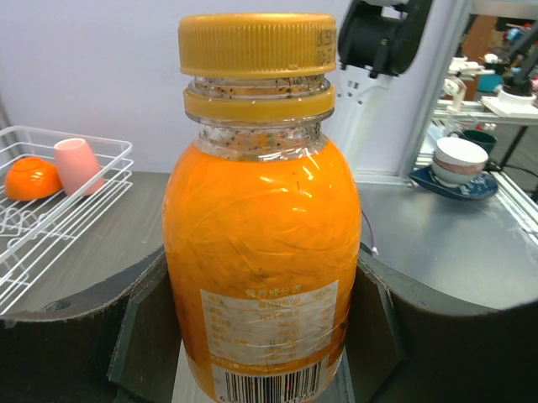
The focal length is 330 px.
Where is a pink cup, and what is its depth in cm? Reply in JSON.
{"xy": [76, 159], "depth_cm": 66.5}
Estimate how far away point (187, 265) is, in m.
0.090
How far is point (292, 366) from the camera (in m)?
0.101
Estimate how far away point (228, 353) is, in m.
0.098
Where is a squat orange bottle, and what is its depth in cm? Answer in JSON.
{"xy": [262, 213], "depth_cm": 8.0}
